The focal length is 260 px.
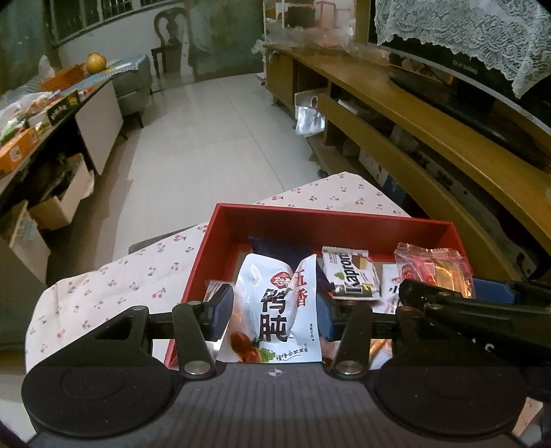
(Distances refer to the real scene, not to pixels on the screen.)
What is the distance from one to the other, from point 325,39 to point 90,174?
102.1cm

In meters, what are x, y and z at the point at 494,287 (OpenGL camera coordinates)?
(0.155, -0.039, -0.130)

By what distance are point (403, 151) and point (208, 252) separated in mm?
405

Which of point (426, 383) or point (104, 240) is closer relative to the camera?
point (426, 383)

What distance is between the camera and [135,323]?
0.079 meters

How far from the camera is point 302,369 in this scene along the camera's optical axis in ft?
0.198

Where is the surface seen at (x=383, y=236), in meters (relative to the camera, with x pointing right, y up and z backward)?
(0.129, -0.005, -0.291)

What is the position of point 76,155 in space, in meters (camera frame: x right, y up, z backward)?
(-0.685, 0.263, -0.658)

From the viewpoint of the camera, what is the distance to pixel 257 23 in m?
1.841

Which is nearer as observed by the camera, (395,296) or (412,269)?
(412,269)

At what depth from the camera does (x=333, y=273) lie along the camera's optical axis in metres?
0.264

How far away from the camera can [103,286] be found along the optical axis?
279mm

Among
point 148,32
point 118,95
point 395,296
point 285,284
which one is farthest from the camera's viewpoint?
point 148,32

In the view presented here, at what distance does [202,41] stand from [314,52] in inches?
67.86

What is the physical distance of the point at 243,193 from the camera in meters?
0.860

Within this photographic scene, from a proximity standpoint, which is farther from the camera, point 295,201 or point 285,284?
point 295,201

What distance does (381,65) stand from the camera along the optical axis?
0.712m

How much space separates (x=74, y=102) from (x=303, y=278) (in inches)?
35.37

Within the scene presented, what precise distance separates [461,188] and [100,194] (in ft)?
3.858

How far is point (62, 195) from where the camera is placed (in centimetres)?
55.6

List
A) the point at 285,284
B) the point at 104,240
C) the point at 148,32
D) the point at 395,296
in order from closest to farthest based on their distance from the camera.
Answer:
the point at 285,284 < the point at 395,296 < the point at 104,240 < the point at 148,32

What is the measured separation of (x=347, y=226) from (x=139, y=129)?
1511 mm

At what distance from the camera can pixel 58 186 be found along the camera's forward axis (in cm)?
57.2
